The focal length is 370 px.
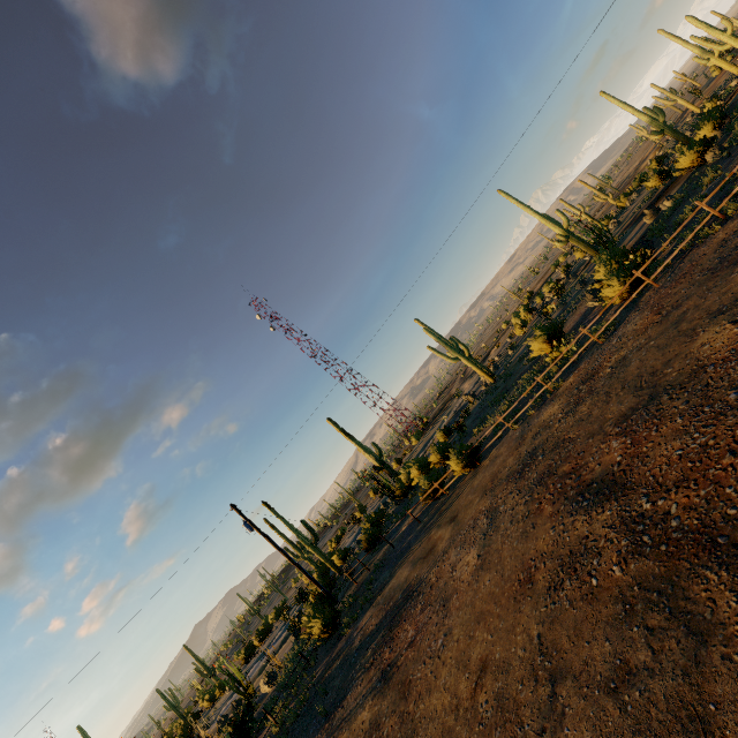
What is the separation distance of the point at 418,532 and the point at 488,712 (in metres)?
13.5

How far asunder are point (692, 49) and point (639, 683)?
6122cm

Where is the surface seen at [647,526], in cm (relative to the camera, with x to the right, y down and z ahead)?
(416, 235, 552)

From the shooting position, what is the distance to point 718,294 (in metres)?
8.45

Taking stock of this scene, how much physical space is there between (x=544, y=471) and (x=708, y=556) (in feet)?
18.8

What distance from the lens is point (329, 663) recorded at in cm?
1573

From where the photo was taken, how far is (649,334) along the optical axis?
10.4 metres

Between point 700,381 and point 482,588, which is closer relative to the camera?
point 700,381

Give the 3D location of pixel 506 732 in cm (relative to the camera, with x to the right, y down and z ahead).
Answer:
(191, 505, 512)

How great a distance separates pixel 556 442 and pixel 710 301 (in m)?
4.99

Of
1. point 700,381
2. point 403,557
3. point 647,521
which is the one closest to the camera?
point 647,521

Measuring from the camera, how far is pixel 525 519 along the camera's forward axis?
29.6 feet

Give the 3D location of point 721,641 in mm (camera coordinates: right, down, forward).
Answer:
(3500, 2709, 3666)

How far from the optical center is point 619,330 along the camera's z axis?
13391 mm

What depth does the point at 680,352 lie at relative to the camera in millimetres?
8109

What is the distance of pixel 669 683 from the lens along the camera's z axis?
3785 mm

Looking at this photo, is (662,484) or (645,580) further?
(662,484)

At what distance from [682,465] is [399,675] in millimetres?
8326

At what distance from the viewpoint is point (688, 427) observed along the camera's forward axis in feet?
20.2

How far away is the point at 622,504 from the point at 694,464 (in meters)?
1.29

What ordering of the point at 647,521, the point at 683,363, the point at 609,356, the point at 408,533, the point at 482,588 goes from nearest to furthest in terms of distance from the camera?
the point at 647,521, the point at 683,363, the point at 482,588, the point at 609,356, the point at 408,533

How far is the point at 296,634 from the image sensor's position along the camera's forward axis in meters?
26.2

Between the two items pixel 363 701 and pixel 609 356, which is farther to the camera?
pixel 609 356
